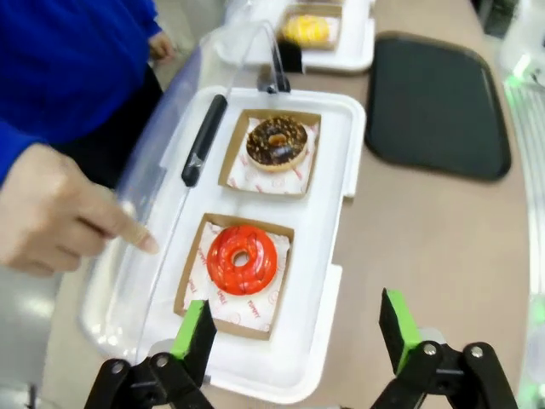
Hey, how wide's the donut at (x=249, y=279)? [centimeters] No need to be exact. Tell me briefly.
About 9 cm across.
